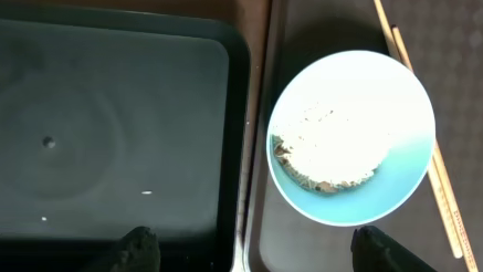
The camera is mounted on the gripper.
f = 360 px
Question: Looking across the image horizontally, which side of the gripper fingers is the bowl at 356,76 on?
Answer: Right.

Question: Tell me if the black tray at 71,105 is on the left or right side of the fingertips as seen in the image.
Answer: Left.

